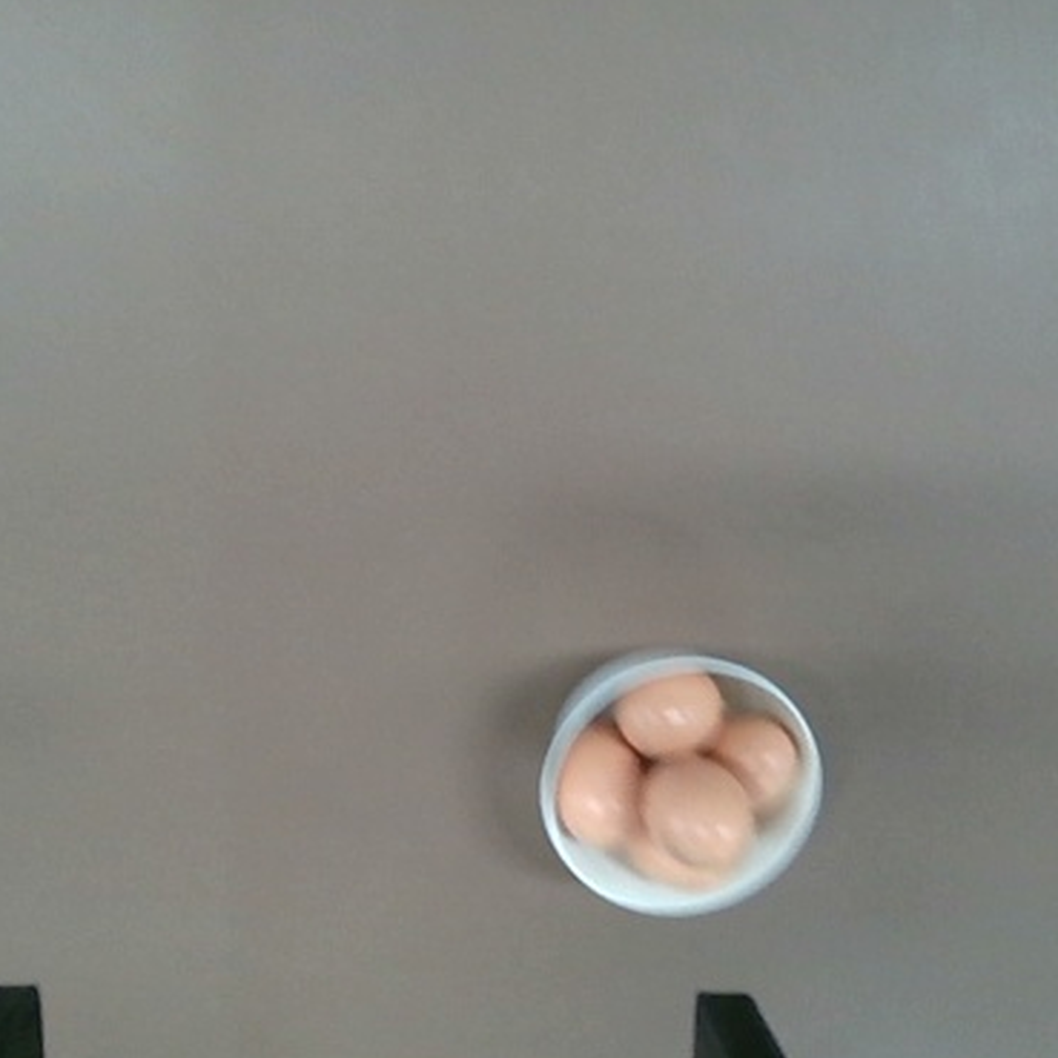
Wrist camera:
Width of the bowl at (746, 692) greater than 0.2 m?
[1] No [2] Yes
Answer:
1
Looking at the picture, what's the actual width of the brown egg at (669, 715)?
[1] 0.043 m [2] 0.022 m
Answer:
1
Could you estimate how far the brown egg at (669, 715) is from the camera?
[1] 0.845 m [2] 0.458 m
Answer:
2
